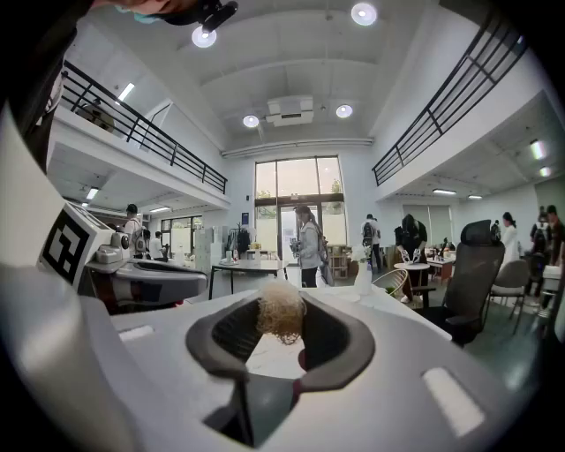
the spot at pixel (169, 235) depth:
5.31 meters
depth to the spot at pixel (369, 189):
4.38 meters
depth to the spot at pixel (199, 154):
3.66 meters
